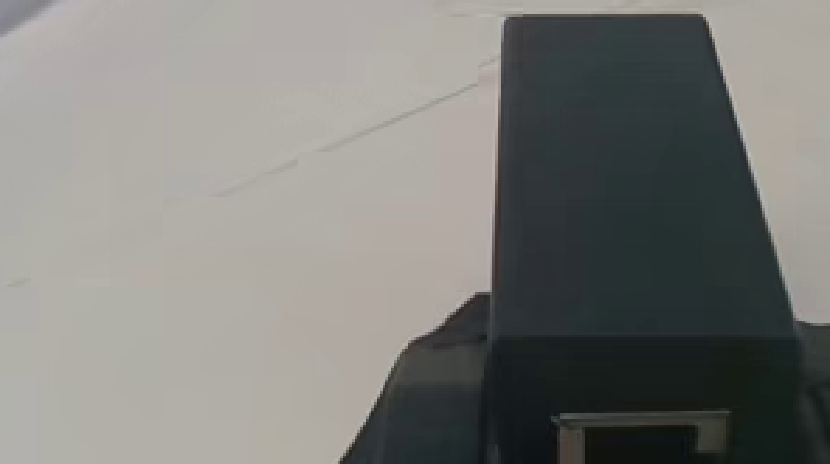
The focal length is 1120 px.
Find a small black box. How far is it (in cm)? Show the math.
Pixel: (645, 338)
Endpoints: (496, 410), (794, 410)
Apparent span = 794 − 496 = 298 px
Physical span ≈ 1.9 cm
Depth = focal length × physical span / apparent span = 1120 × 1.9 / 298 = 7.1 cm
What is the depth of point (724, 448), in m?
0.07
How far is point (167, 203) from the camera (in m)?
0.21
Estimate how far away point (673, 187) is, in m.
0.08
